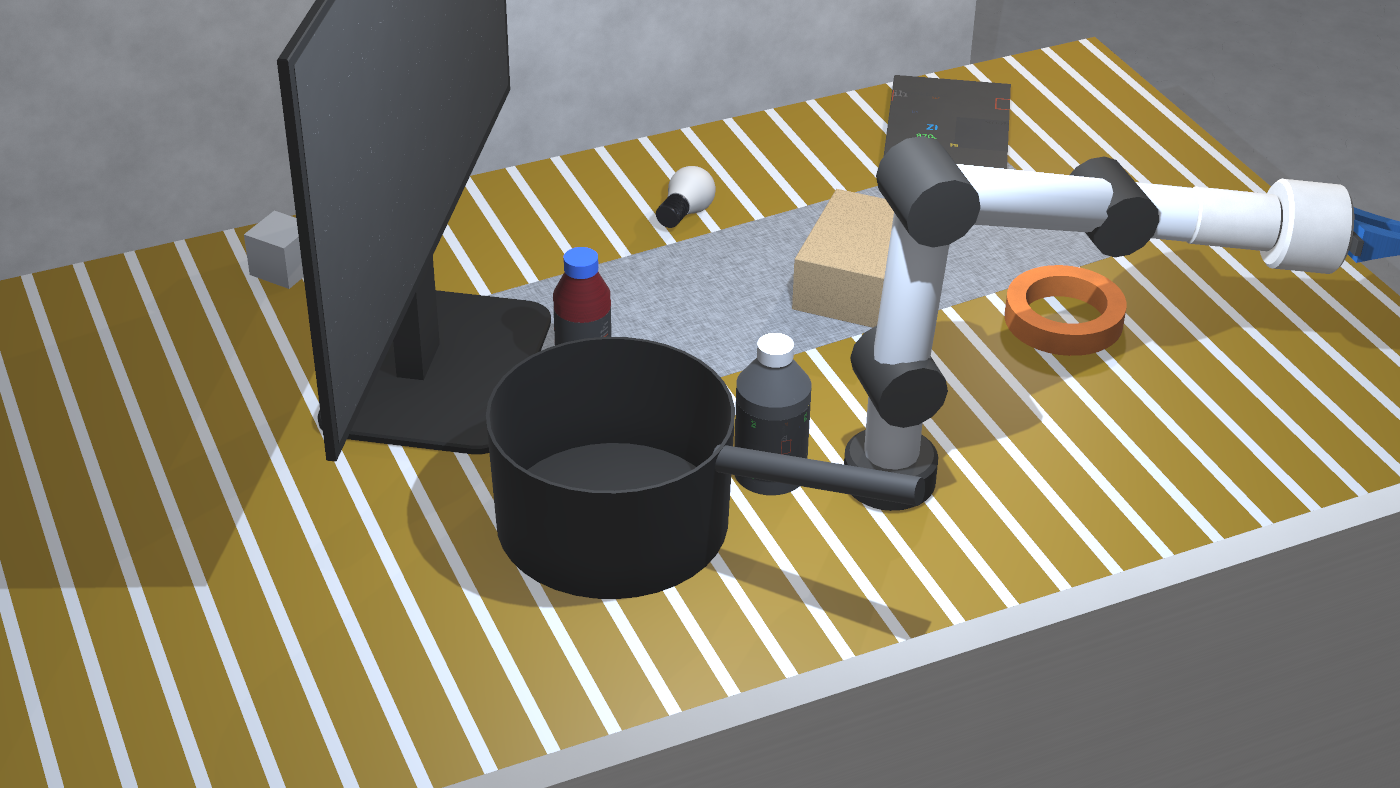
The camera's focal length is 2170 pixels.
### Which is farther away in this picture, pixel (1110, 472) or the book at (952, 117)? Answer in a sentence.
I'd go with the book at (952, 117).

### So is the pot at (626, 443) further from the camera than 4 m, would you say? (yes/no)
no

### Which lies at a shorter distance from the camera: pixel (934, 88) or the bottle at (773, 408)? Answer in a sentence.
It's the bottle at (773, 408).

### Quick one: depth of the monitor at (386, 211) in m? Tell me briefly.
Depth: 1.72 m.

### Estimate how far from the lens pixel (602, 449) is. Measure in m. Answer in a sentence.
I'd estimate 1.88 m.

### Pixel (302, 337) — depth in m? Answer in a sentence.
The depth is 2.01 m.

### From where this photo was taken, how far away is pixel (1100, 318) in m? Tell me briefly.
Around 2.00 m.

